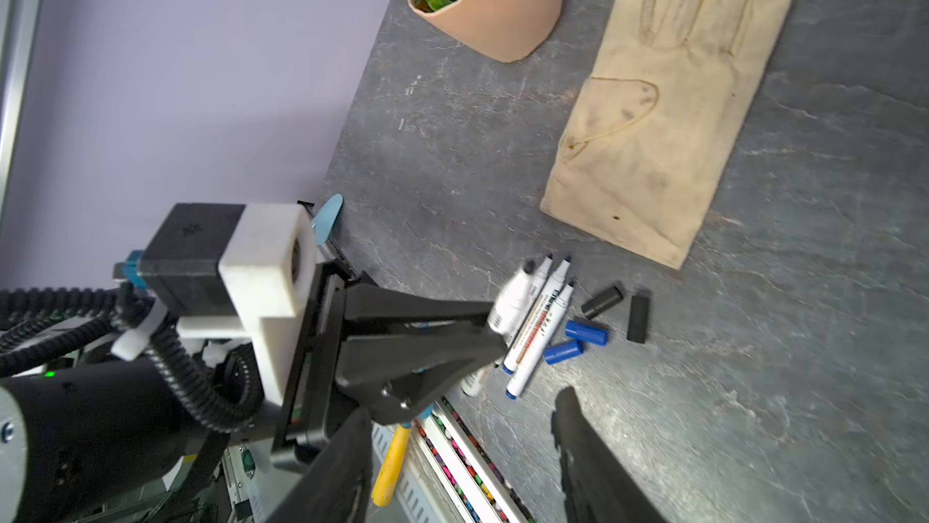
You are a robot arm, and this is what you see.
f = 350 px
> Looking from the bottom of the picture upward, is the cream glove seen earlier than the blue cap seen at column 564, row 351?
no
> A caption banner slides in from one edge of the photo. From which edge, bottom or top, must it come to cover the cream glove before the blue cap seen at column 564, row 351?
top
